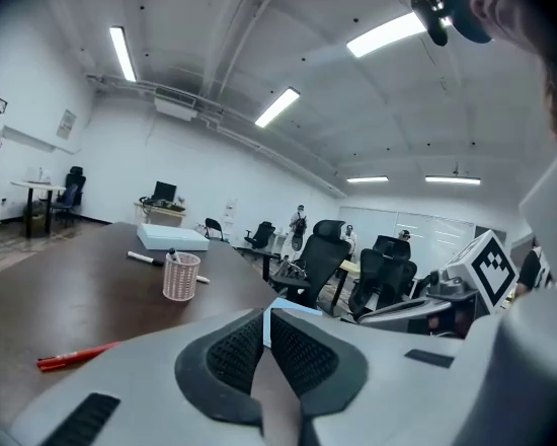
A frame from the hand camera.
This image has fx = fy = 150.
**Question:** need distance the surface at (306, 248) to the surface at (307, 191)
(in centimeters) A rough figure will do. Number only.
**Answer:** 418

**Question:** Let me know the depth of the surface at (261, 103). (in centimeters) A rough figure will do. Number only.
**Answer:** 316

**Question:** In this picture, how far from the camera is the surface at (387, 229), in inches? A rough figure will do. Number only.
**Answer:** 171

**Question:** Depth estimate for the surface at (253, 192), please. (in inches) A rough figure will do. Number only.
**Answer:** 165

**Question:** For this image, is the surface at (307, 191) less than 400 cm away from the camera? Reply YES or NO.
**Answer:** NO

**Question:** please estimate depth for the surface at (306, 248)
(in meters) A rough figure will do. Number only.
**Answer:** 1.36

